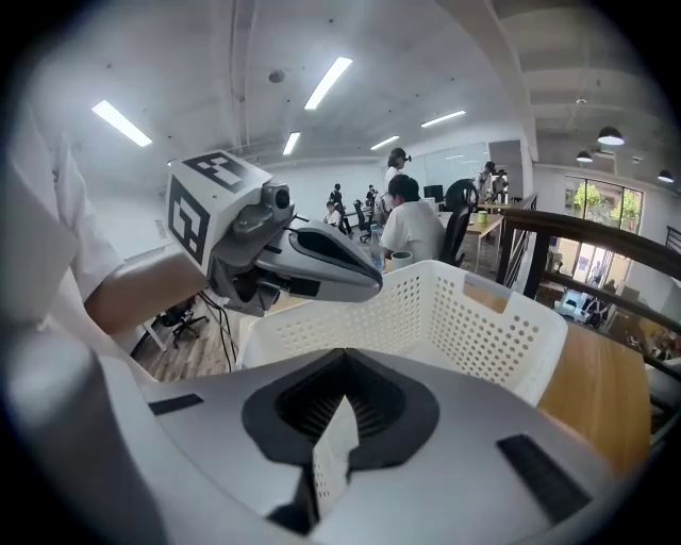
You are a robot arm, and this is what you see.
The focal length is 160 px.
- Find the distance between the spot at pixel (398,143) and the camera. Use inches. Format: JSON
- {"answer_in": 175.2}
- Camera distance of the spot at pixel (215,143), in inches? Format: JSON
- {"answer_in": 99.1}
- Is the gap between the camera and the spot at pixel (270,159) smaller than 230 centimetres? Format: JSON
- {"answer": false}
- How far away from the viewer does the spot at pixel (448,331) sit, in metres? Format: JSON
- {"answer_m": 0.269}
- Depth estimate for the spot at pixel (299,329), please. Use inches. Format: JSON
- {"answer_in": 9.5}
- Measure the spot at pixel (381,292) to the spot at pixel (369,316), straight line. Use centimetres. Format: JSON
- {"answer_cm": 4.9}
